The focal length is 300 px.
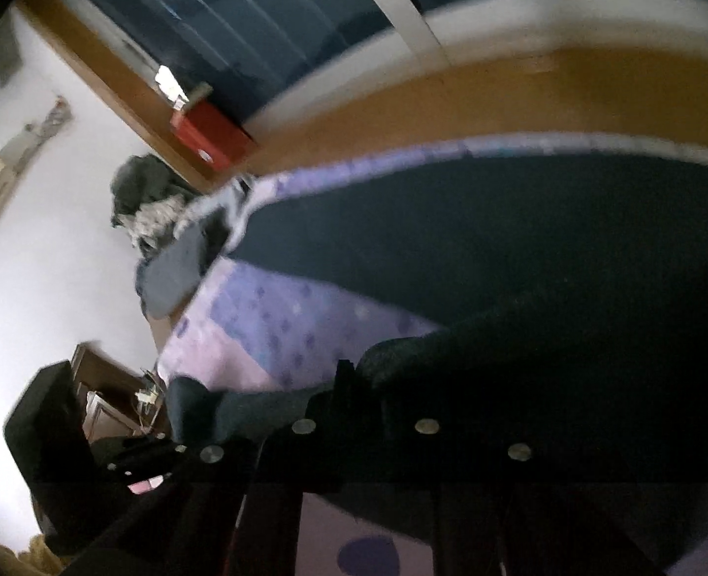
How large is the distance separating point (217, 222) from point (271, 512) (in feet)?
2.066

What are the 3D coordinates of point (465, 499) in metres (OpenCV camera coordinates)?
(0.026, 0.049, 0.055)

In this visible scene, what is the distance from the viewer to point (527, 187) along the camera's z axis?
194 millimetres

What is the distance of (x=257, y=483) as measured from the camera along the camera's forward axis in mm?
64

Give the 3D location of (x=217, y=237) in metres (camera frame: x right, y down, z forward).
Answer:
(-0.287, -0.107, 0.588)

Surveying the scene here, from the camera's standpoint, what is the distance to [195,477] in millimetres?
65

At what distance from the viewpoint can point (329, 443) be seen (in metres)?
0.082

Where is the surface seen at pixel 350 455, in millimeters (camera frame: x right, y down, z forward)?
(-1, 48, 77)

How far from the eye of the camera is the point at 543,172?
19.0 cm

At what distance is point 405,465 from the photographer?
70mm

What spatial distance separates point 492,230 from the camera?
20.1 cm

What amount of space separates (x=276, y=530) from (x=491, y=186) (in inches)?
9.86

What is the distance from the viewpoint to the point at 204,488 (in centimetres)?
6.2

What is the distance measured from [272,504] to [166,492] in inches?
1.25

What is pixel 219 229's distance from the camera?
0.591 metres
